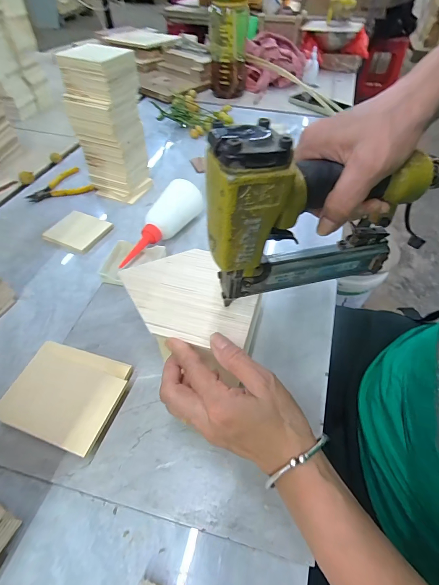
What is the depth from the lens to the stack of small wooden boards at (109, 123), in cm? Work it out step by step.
Edges: (93, 43), (121, 202)
True span across the line of sight ≈ 27.1 cm
Span in the image = √((121 − 93)² + (202 − 43)²) = 161 px
Focal length ≈ 300 px
Depth = focal length × true span ÷ span in the image = 300 × 27.1 ÷ 161 = 50.5 cm
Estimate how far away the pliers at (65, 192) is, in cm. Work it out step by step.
Edges: (26, 198), (93, 184)
True span across the line of sight ≈ 13.1 cm
Span in the image = √((93 − 26)² + (198 − 184)²) = 68 px
Depth = focal length × true span ÷ span in the image = 300 × 13.1 ÷ 68 = 57.8 cm
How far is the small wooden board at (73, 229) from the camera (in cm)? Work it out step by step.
Edges: (42, 236), (113, 225)
True span across the line of sight ≈ 11.8 cm
Span in the image = √((113 − 42)² + (236 − 225)²) = 72 px
Depth = focal length × true span ÷ span in the image = 300 × 11.8 ÷ 72 = 49.2 cm
